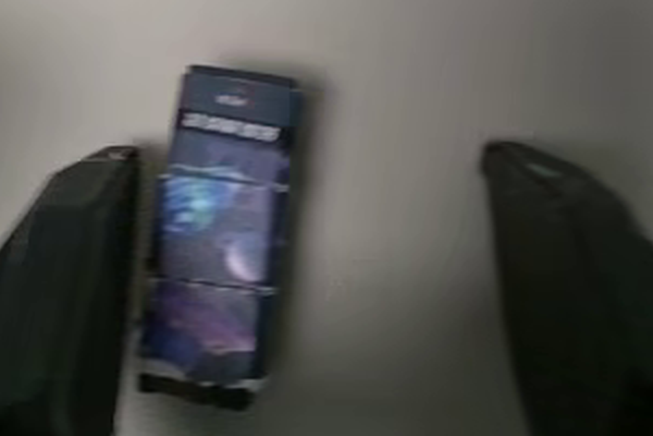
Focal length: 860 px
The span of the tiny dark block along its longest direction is 0.042 meters.
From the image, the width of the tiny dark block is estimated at 0.018 meters.
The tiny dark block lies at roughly 0.112 meters from the camera.
